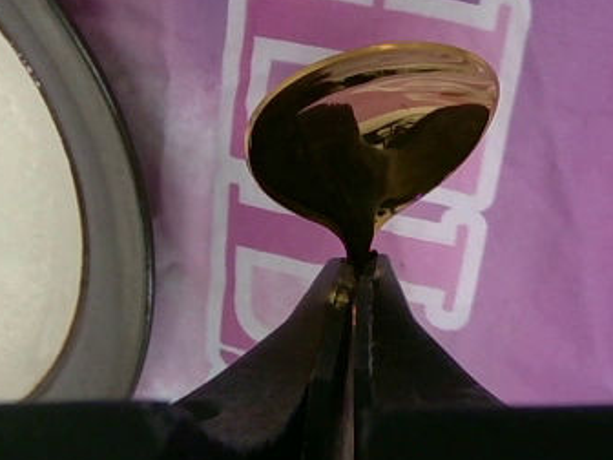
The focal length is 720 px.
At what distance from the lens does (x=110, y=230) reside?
0.194m

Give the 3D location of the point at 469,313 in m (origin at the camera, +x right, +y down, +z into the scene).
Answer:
(0.046, 0.023, 0.203)

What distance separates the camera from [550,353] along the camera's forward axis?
0.201 m

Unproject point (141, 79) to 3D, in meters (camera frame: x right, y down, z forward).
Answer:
(-0.044, -0.041, 0.198)

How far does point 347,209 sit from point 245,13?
7.8 centimetres

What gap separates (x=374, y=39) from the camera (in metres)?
0.178

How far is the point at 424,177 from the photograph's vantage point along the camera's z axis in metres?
0.132

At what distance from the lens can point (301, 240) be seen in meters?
0.206

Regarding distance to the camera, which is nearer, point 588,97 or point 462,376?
point 462,376

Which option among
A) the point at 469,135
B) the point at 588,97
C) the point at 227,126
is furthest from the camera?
the point at 227,126

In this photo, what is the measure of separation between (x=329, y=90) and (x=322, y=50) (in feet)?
0.219

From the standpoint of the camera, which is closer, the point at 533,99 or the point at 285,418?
the point at 285,418

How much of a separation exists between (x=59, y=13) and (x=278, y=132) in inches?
2.98

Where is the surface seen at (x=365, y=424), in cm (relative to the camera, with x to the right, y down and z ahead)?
(0.3, 0.9, 3.4)

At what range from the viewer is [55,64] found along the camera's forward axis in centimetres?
17.7

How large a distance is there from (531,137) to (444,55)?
7.0 centimetres

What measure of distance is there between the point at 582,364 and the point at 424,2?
110mm

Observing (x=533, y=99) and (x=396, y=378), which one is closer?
(x=396, y=378)

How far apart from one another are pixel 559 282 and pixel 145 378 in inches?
5.26

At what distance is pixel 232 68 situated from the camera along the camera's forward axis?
191mm

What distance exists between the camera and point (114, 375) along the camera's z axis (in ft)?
0.696

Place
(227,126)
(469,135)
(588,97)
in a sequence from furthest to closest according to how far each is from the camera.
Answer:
(227,126)
(588,97)
(469,135)

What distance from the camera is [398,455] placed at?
0.106 feet
